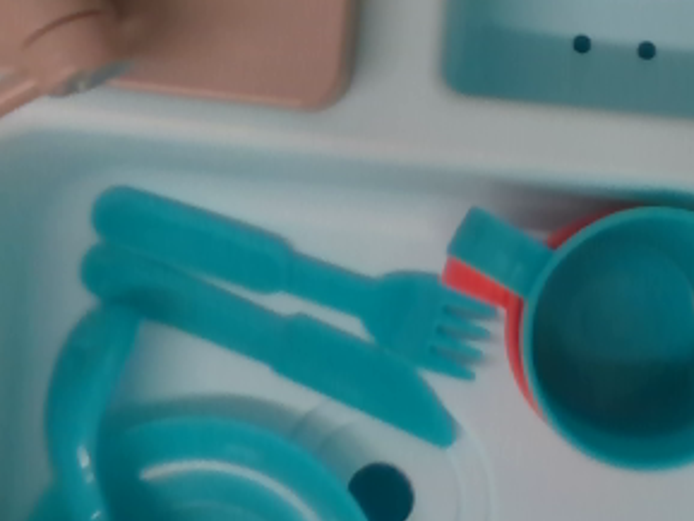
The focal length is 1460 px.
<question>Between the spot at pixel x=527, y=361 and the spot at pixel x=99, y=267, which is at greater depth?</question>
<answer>The spot at pixel x=99, y=267.</answer>
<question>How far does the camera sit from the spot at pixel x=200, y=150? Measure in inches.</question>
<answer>13.3 in.</answer>
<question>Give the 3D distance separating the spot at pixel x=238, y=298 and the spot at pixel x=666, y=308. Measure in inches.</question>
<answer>4.4 in.</answer>
